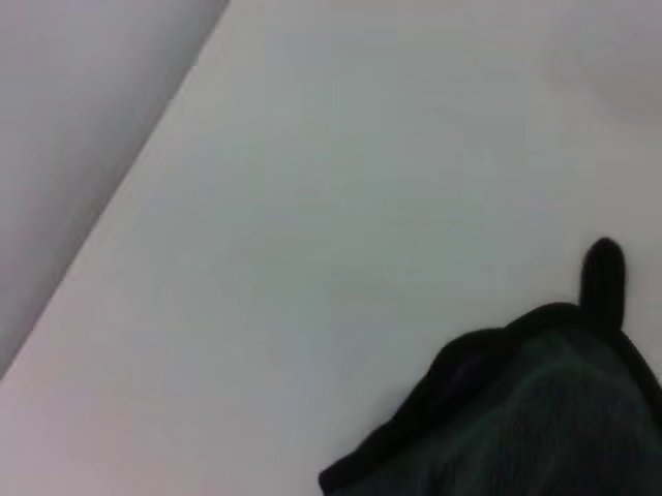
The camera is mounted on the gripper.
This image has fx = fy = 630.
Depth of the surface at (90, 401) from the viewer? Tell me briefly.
Somewhere near 29.9 cm.

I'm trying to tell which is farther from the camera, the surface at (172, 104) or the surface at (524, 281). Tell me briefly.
That would be the surface at (172, 104).

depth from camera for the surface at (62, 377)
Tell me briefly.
It's 31.1 cm away.

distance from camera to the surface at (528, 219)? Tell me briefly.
That's 25.4 cm.

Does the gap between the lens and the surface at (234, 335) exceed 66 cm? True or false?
False.

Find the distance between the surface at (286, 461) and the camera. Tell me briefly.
25.1 cm, roughly.

